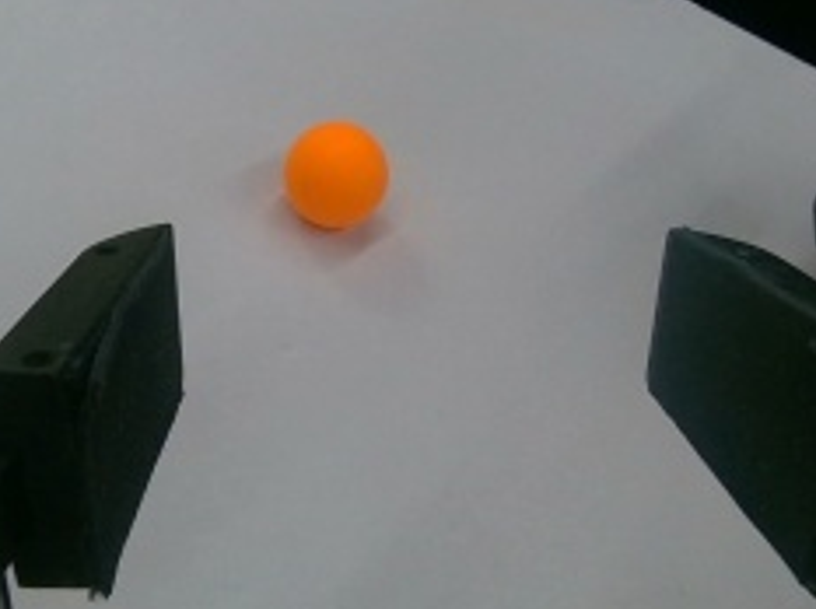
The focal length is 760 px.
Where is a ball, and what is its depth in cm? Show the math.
Pixel: (334, 173)
Edges: (336, 120), (336, 232)
Apparent size = 232 − 120 = 112 px
True size ≈ 4.2 cm
Depth = focal length × true size / apparent size = 760 × 4.2 / 112 = 28.5 cm
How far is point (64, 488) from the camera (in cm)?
7.1
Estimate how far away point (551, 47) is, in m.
0.42
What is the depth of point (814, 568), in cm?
7.5
